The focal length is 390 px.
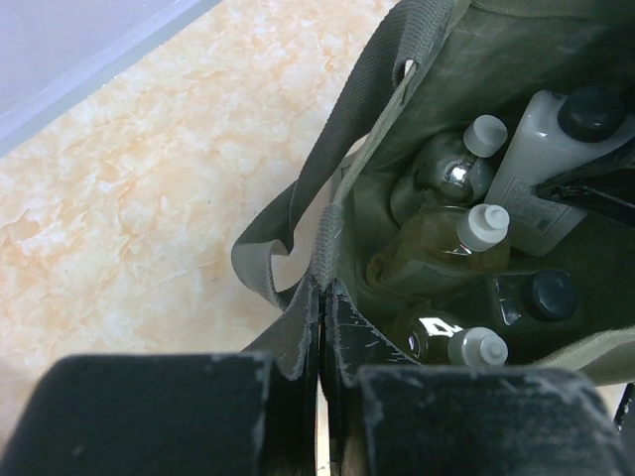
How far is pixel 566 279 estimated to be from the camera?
260 mm

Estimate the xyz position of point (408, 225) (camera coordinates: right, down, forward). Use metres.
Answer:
(0.070, -0.011, 0.319)

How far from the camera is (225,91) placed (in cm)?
48.1

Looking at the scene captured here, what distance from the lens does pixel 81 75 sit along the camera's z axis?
1.498ft

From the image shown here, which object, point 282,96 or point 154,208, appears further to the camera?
point 282,96

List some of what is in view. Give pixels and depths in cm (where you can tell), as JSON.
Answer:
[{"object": "black cap", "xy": [541, 296], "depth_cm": 25.3}, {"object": "loop handle", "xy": [260, 260]}]

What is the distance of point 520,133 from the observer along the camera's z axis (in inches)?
10.55

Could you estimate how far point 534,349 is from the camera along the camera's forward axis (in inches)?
10.68

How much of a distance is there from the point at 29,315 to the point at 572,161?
477mm

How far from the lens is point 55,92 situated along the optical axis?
17.48 inches

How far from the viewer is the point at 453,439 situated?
30mm

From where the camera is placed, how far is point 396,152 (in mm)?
389

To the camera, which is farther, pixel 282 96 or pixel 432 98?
pixel 282 96

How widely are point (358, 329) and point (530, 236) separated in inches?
11.08

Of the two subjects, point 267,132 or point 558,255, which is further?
point 267,132

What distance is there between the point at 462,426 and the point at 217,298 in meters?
0.391

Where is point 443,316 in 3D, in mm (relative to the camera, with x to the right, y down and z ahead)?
(86, 56, 276)

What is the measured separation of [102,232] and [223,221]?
0.124 m
